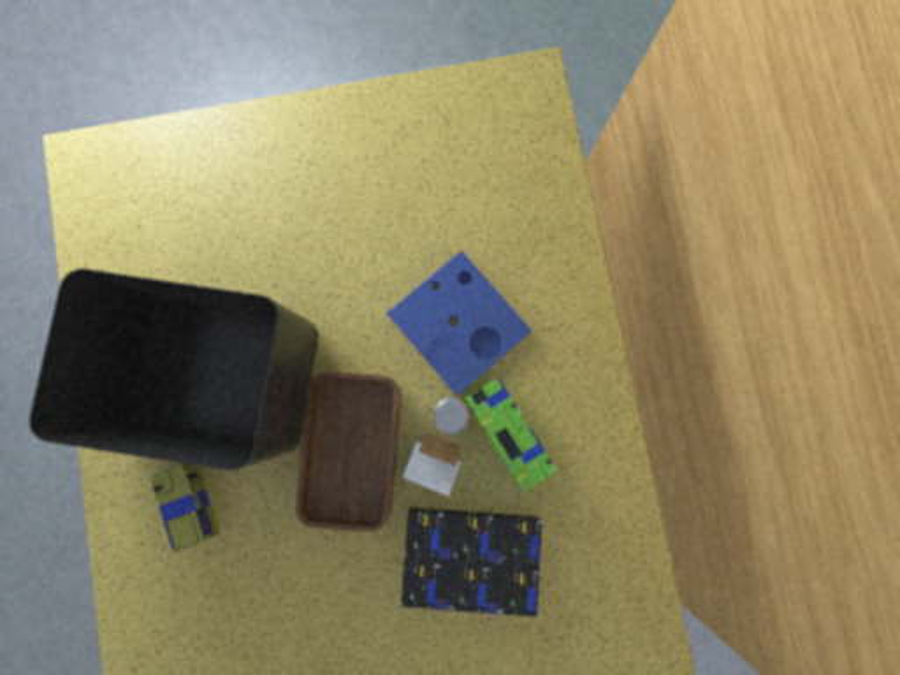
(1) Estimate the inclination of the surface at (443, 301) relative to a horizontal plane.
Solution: Approx. 0°.
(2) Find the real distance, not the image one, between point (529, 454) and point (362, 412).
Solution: Approx. 0.287 m.
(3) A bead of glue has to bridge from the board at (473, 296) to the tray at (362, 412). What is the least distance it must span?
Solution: Approx. 0.063 m.
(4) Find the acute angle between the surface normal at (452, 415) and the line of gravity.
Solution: Approx. 0°.
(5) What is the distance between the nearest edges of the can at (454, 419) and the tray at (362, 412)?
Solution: Approx. 0.061 m.
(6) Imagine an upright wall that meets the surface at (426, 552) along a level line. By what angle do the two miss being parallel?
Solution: Approx. 90°.
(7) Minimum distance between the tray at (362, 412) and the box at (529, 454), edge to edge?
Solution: Approx. 0.107 m.
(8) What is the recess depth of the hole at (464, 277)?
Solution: Approx. 0.017 m.
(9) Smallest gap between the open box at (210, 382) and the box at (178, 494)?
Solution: Approx. 0.031 m.
